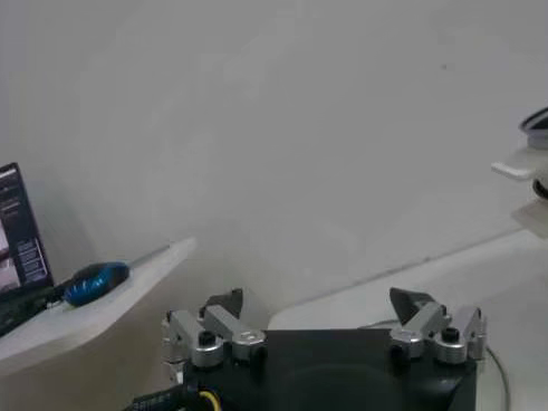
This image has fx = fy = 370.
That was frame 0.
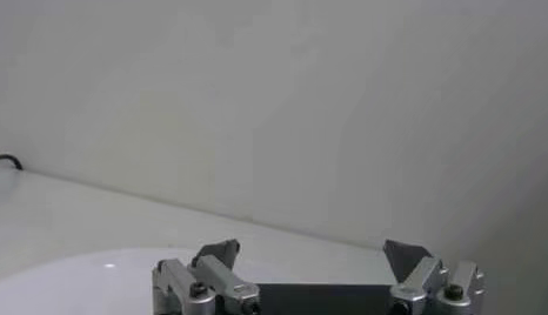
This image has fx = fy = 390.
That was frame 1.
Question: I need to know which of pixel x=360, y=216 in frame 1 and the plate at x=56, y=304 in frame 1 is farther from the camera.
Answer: pixel x=360, y=216 in frame 1

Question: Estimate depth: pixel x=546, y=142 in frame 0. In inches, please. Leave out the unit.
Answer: 12.7

